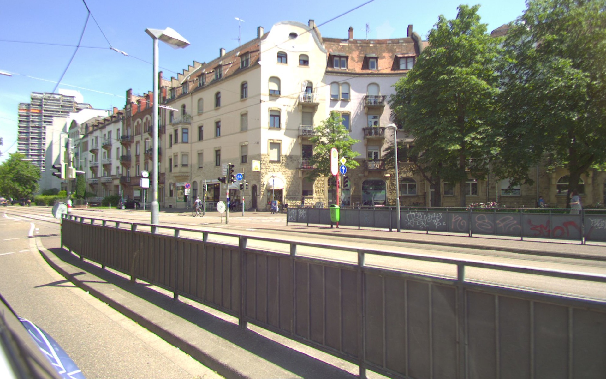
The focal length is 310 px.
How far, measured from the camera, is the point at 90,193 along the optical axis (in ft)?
227

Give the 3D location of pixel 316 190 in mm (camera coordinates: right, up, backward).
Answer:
(1997, -204, -34348)

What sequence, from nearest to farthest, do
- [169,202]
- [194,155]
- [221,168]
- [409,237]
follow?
1. [409,237]
2. [221,168]
3. [194,155]
4. [169,202]

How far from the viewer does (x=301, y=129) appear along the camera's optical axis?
3424 centimetres

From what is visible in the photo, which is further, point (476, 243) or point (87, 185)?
point (87, 185)

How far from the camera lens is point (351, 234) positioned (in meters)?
13.3

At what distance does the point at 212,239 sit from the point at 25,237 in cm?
921

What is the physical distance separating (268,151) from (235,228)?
1619 cm

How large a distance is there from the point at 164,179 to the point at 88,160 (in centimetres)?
3606

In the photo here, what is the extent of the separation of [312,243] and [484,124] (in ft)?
46.1

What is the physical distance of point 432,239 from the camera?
1098cm

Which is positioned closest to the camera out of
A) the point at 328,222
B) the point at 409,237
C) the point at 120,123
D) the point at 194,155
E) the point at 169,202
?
the point at 409,237

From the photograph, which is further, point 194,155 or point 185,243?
point 194,155

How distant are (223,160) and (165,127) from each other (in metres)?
15.7

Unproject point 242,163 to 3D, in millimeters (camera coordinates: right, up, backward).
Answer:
(-6232, 2723, -35257)

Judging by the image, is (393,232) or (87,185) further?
(87,185)

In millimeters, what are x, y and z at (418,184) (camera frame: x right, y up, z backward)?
(13332, 375, -34808)

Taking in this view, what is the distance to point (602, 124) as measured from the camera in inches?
656

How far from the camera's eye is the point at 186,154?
4182 cm

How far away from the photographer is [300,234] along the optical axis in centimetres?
1338

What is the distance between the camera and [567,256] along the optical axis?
7619 millimetres

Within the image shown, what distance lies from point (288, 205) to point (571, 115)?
2378 cm

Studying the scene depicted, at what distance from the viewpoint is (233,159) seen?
35803 mm
